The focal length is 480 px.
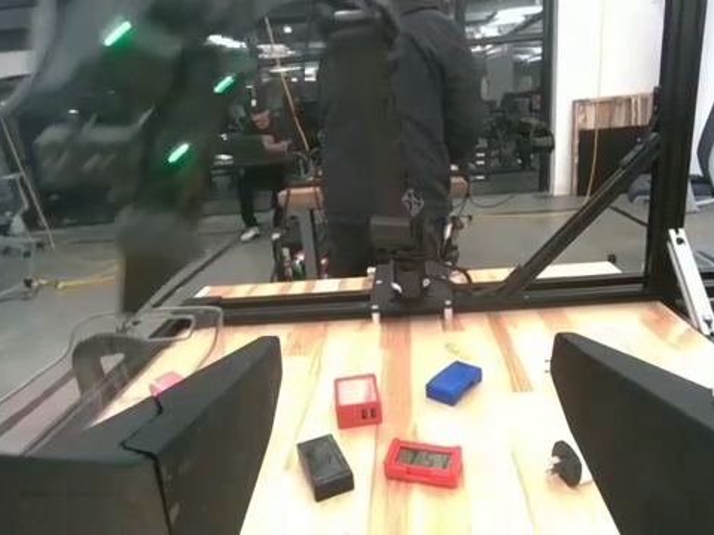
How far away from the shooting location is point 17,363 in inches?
106.49

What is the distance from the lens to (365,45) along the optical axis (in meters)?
0.550

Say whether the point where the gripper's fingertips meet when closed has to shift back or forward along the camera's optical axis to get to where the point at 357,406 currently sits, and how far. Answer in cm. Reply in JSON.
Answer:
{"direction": "forward", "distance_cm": 37.8}

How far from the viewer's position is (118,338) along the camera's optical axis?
658 millimetres

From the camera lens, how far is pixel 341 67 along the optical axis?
57.3 cm

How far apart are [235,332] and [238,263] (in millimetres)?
3001

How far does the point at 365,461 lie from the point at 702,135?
337.3 cm

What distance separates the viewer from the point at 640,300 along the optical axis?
2.267 feet

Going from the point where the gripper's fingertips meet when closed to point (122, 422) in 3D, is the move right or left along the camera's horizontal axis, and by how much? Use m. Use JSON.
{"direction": "left", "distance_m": 0.047}

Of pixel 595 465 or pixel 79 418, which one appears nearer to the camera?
pixel 595 465

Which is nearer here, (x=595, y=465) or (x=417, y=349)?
(x=595, y=465)

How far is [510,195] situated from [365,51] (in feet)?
15.383

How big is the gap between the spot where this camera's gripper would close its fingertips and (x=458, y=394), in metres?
0.426

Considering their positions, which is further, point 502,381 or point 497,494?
point 502,381

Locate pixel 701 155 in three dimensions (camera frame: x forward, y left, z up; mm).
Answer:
(2836, -2111, 689)

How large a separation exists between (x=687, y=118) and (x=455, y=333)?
41.6 centimetres

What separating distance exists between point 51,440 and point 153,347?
7.42 inches

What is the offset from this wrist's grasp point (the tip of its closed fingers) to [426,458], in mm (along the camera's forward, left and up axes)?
(305, -45, -146)

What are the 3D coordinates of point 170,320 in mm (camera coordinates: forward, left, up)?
(737, 280, -80)

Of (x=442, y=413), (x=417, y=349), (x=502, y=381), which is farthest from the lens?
(x=417, y=349)

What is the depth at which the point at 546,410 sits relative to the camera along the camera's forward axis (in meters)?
0.478

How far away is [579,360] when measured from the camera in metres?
0.092

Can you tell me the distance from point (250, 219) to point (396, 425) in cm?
433.3

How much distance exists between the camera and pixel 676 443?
67 millimetres

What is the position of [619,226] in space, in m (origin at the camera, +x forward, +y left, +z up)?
(3.629, -2.036, 0.317)

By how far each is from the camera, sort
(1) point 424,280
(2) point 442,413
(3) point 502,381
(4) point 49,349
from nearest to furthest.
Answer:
(2) point 442,413 < (3) point 502,381 < (1) point 424,280 < (4) point 49,349

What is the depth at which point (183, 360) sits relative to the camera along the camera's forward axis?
669 mm
